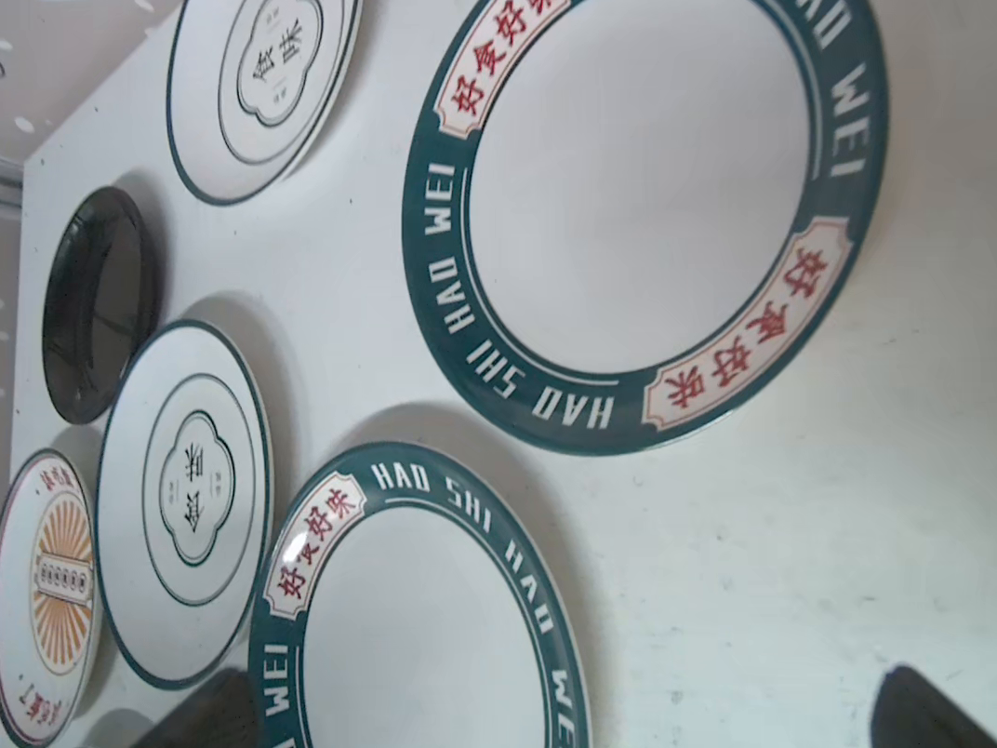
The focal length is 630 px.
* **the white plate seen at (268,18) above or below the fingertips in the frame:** above
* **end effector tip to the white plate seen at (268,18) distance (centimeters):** 38
